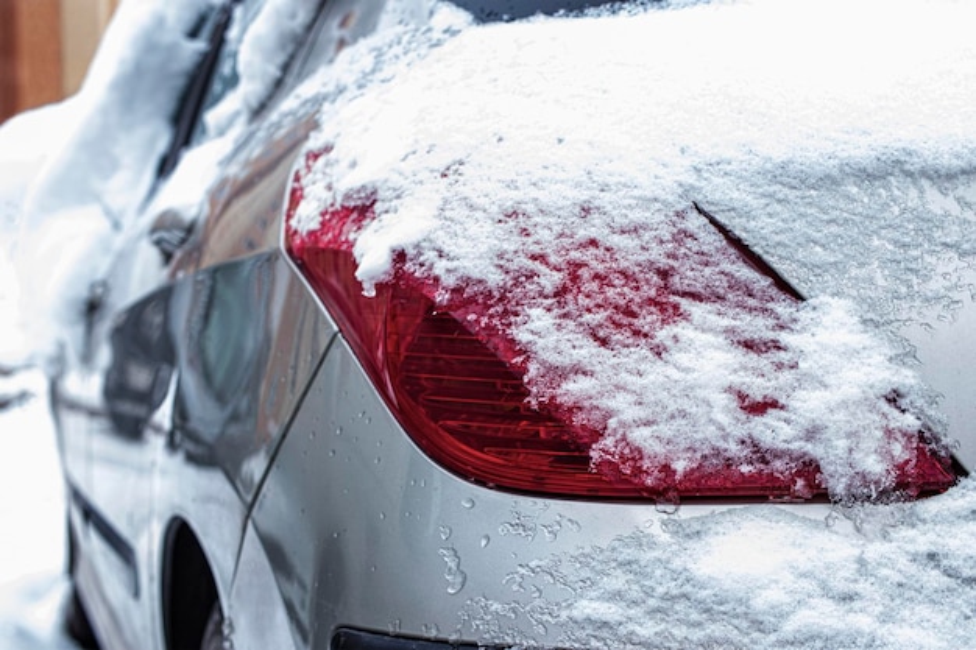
Input: Compute the depth of the taillight lens near (498, 404) in camera coordinates.
a) 1.26 m
b) 2.23 m
c) 6.94 m
d) 3.93 m
Output: a)
